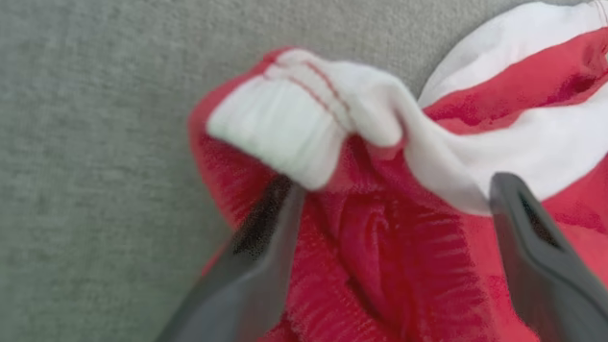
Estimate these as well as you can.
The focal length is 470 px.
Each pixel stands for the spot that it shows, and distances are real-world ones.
point (56,284)–point (41,24) distance: 5 cm
point (481,71)–point (30,130) distance: 16 cm
point (169,199)–point (129,57) distance: 3 cm
sensor-to-point (481,71) distance: 19 cm
point (30,130) depth from viewpoint: 10 cm
